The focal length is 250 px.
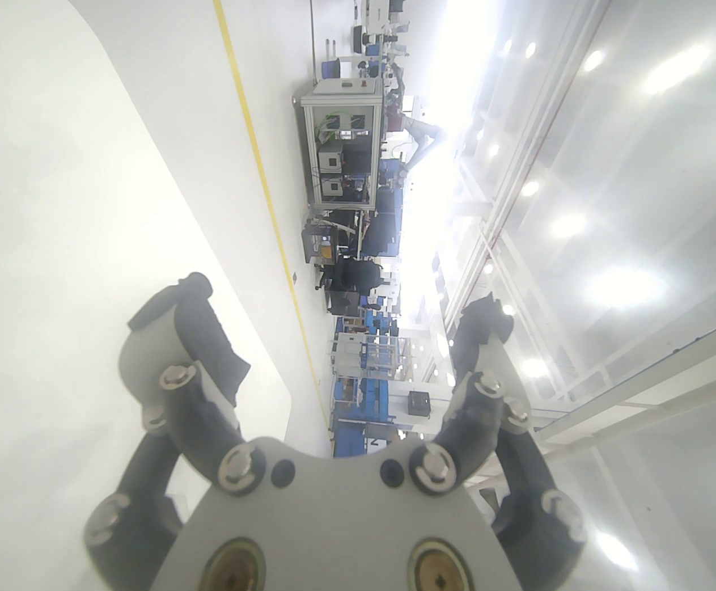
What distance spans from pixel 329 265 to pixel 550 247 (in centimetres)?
393.3

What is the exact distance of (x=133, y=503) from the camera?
0.216 feet

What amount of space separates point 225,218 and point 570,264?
16.758ft

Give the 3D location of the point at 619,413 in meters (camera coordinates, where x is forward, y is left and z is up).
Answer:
(3.398, -3.262, -1.468)

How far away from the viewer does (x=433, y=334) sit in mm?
6730

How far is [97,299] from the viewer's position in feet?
0.829

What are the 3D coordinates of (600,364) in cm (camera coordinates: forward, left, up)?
(380.5, -340.2, -96.5)

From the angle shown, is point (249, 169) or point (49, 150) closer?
point (49, 150)

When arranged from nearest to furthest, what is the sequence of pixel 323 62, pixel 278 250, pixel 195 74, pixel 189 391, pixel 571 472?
pixel 189 391
pixel 195 74
pixel 278 250
pixel 323 62
pixel 571 472

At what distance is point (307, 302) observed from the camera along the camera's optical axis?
3564mm

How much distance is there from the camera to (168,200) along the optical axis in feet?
1.143

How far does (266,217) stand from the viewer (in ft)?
6.807

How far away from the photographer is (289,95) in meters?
2.392

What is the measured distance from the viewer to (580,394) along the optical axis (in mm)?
4039

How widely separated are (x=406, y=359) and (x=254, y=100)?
20.015ft

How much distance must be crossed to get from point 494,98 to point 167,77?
7.040 meters

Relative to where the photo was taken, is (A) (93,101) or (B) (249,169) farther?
(B) (249,169)

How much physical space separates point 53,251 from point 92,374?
0.411 ft

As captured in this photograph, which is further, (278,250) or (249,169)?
(278,250)

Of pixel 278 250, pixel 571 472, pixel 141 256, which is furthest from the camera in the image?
pixel 571 472

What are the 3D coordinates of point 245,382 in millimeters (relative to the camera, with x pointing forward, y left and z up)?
(553, 255, -193)

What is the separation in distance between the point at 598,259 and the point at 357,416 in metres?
4.874

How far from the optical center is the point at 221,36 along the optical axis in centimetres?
133.9
